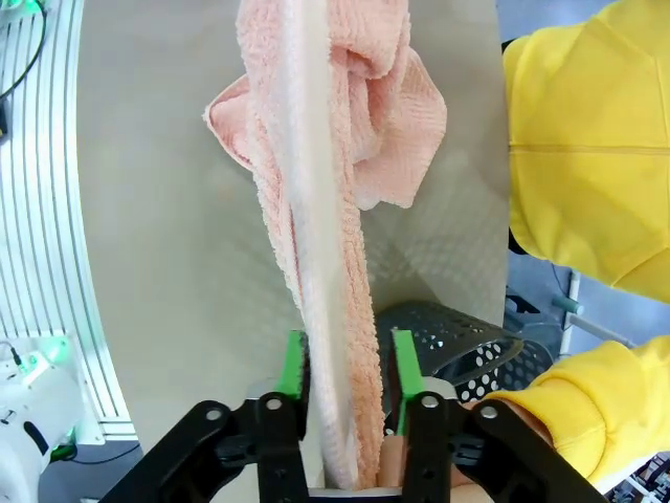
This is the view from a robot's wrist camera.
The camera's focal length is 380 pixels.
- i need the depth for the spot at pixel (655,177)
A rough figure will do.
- 29 cm
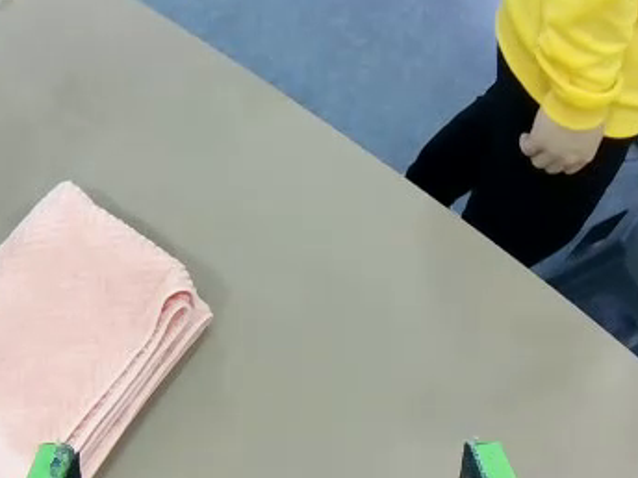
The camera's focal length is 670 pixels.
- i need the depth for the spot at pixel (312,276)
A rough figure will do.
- 67 cm
